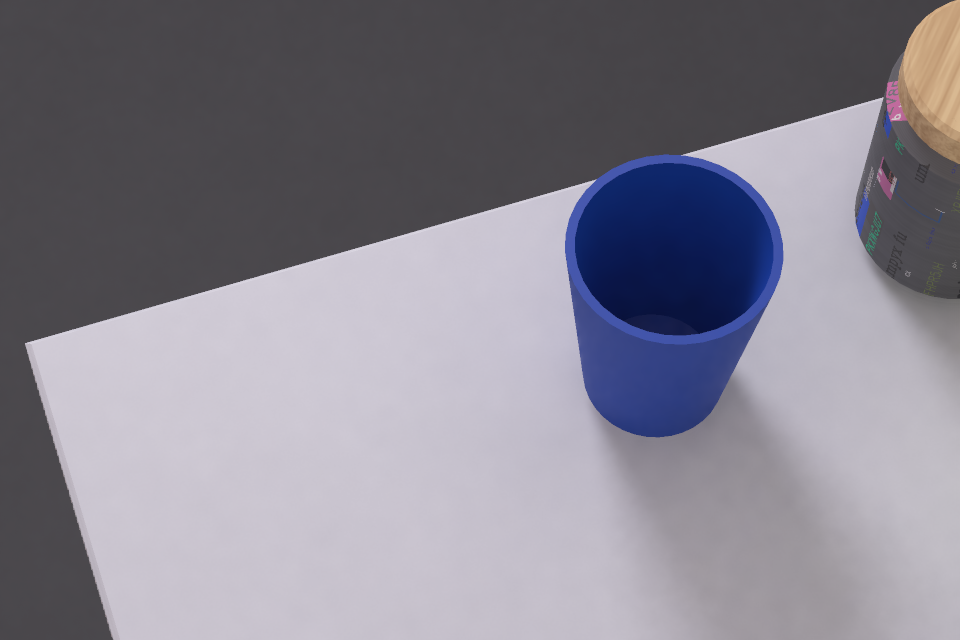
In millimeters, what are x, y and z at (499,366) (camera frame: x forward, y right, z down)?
(888, 6, 15)

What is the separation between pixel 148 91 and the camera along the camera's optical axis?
1.777m

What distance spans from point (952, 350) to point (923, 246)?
4.2cm

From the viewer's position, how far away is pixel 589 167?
1755mm

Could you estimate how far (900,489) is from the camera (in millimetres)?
870

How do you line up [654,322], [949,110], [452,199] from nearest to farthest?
[949,110], [654,322], [452,199]

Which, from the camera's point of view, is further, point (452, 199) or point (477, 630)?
point (452, 199)

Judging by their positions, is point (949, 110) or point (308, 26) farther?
point (308, 26)

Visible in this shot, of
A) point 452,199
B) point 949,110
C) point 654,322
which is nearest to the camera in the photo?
point 949,110

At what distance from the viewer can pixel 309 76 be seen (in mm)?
1785

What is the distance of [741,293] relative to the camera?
851mm

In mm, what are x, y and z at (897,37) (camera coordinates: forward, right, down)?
(1809, 280, -189)

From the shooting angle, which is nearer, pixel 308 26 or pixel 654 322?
pixel 654 322

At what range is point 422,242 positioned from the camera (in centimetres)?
91.0

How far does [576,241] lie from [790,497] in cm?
11.8

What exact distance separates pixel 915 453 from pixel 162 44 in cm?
100.9

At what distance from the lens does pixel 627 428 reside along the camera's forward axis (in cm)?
87.5

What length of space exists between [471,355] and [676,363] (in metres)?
0.098

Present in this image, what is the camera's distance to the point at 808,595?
2.794 feet

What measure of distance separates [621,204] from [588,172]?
0.917 meters

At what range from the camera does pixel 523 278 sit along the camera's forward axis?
35.59 inches

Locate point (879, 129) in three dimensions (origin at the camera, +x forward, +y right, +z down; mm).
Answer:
(863, 128, -61)

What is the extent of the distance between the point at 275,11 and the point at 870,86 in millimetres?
400
